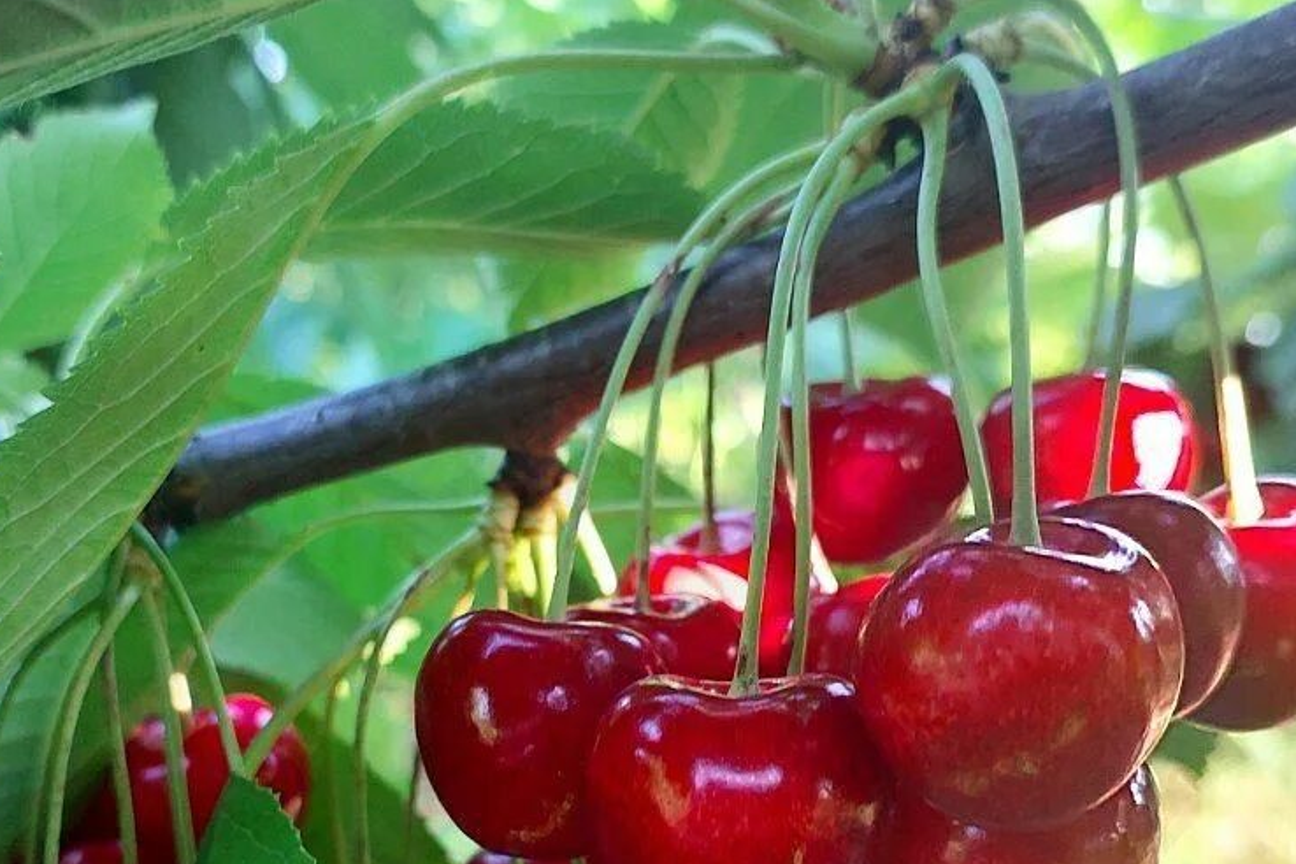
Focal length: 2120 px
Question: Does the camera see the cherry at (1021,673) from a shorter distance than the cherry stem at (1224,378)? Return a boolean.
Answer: True

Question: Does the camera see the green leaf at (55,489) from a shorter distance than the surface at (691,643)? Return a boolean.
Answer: True

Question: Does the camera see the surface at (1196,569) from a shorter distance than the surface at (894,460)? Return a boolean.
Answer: True

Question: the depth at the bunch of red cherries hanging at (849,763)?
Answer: Maybe 160 millimetres.

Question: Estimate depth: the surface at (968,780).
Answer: Looks like 152 millimetres.

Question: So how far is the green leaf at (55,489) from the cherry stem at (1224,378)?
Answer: I get 108 millimetres.

